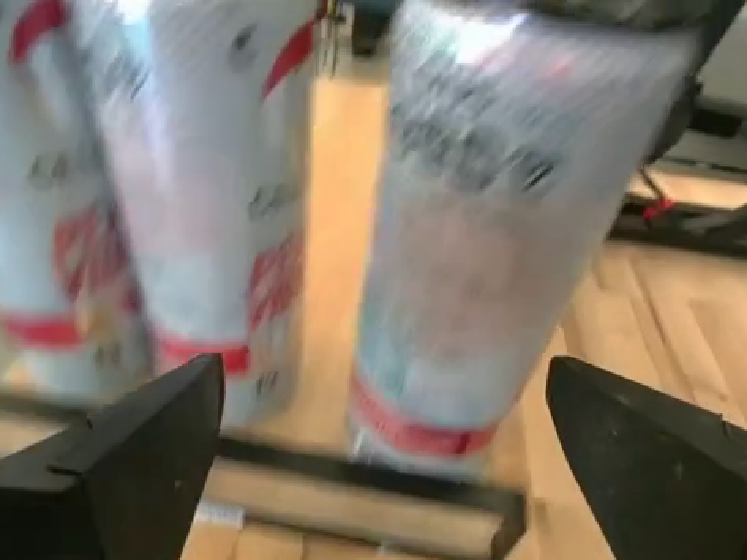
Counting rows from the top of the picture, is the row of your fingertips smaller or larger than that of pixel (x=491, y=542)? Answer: Smaller.
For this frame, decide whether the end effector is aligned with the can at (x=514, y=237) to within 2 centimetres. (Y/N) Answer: N.
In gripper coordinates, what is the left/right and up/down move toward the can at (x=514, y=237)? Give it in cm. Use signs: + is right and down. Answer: 2.8, -2.7
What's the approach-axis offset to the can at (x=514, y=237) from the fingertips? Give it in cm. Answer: 1.4
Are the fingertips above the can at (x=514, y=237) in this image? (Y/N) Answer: N.
